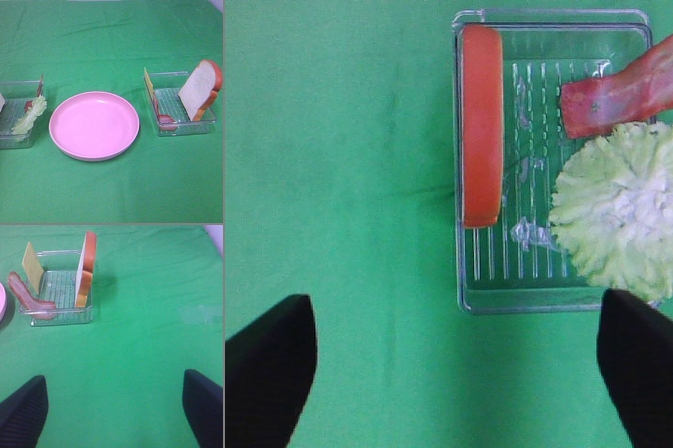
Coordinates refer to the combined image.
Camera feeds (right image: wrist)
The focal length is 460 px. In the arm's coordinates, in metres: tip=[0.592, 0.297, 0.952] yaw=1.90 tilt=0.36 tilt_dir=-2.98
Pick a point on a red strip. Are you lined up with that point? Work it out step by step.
Red strip: at (482, 122)
Where the gripper would land: (430, 243)
Offset right in the picture: about 0.021 m
Offset up in the picture: about 0.071 m
Picture right, in the arm's axes = (cos(yaw), sin(yaw)) = (cos(1.90), sin(1.90)) = (-0.323, 0.946)
Picture up, in the arm's axes = (-sin(yaw), cos(yaw)) = (-0.946, -0.323)
Move = offset right * picture right + offset up * picture up = 0.021 * (-0.323, 0.946) + 0.071 * (-0.946, -0.323) = (-0.074, -0.003) m
Target = tip + move = (0.592, 0.297) + (-0.074, -0.003) = (0.518, 0.294) m
Length of the move = sqrt((-0.074)^2 + (-0.003)^2) = 0.074 m
Lined up (within 0.02 m)? 0.074 >= 0.02, so no
